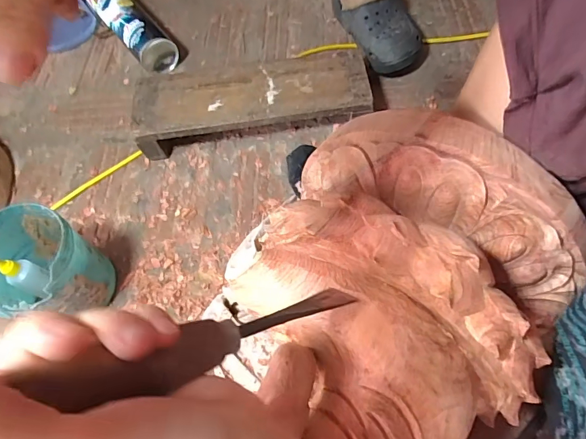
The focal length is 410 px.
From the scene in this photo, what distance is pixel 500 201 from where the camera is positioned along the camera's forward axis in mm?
265

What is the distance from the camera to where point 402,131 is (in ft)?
0.948

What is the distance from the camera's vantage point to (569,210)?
0.265 m

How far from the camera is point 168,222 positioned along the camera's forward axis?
1.866ft

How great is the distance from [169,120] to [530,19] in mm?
461

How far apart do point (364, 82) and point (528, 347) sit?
0.416m

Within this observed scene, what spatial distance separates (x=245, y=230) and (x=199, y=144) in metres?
0.160

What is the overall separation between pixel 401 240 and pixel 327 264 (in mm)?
59

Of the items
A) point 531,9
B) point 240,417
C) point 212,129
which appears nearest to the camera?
point 240,417

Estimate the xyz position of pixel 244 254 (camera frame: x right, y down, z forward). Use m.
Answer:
(-0.052, 0.038, 0.446)

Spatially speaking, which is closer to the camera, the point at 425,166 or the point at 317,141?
the point at 425,166

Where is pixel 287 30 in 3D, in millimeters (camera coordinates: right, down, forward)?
(-10, -322, 704)

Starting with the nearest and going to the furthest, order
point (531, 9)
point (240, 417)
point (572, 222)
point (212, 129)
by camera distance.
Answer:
point (240, 417)
point (531, 9)
point (572, 222)
point (212, 129)

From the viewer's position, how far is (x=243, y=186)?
58.3 centimetres

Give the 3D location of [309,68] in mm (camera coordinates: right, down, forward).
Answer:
(24, -215, 589)

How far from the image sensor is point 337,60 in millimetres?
590

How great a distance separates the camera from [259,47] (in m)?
0.692

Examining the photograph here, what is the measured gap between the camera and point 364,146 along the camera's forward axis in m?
0.309

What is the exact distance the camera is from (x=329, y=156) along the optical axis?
0.338m

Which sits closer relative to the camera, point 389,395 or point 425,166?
point 389,395

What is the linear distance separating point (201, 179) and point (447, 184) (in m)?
0.397

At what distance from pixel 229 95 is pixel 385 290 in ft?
1.356

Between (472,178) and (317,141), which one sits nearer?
(472,178)
